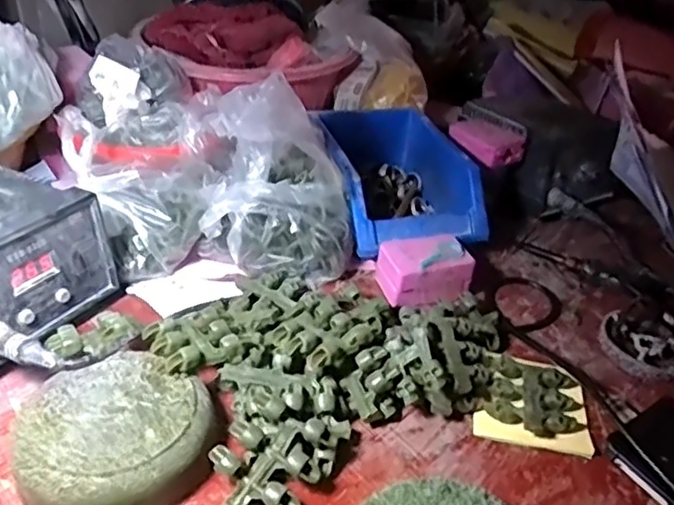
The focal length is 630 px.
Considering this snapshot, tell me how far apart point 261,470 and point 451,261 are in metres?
0.220

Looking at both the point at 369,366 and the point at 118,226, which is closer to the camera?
the point at 369,366

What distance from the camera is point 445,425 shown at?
407 millimetres

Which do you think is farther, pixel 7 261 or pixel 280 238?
pixel 280 238

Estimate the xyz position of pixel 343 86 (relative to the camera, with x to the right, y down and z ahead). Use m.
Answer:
(0.007, -0.188, 0.715)

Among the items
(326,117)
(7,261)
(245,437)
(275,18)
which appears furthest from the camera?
(275,18)

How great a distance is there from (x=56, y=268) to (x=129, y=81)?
22.0 cm

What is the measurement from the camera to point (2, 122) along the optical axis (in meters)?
0.489

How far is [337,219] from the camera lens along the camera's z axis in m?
0.505

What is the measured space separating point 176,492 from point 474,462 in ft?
0.577

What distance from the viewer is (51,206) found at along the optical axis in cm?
41.8

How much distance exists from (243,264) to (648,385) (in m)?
0.317

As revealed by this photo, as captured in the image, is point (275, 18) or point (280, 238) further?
point (275, 18)

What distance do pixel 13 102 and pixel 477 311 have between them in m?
0.390

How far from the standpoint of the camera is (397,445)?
1.284ft

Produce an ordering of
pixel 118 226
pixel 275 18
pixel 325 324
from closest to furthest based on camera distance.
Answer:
1. pixel 325 324
2. pixel 118 226
3. pixel 275 18

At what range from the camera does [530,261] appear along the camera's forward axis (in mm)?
577

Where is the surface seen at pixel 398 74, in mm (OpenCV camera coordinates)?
(65, -188, 661)

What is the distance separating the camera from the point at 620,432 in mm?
379

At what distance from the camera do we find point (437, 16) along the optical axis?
749 mm

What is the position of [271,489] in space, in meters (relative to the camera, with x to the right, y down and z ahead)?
(-0.035, 0.128, 0.341)

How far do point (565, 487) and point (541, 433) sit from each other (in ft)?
0.119

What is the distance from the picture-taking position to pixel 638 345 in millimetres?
483
